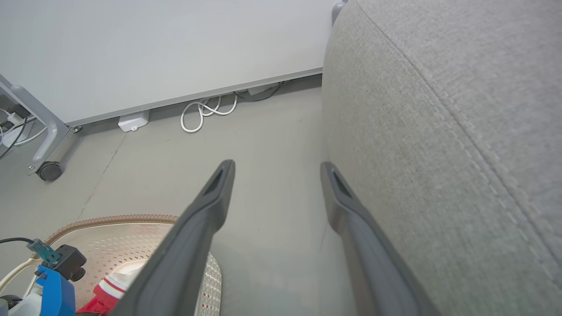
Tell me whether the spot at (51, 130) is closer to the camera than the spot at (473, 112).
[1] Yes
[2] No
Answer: 2
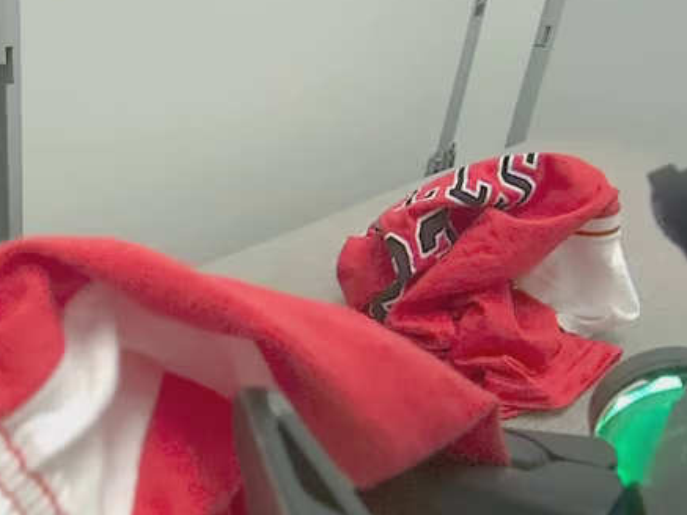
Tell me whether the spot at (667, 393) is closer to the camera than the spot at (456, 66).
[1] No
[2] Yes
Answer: 2
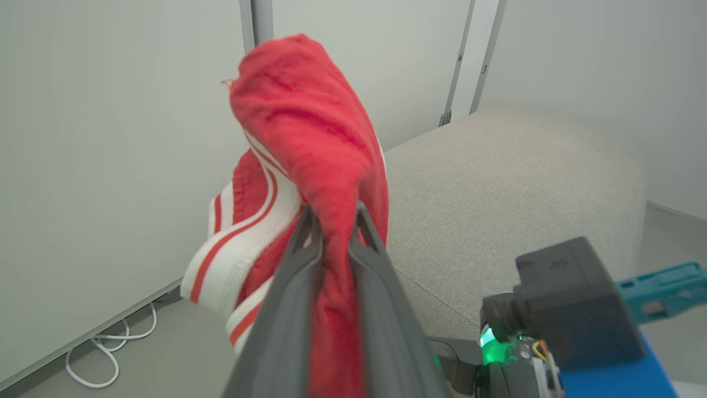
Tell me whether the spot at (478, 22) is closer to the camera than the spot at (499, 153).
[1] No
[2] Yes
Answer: 1
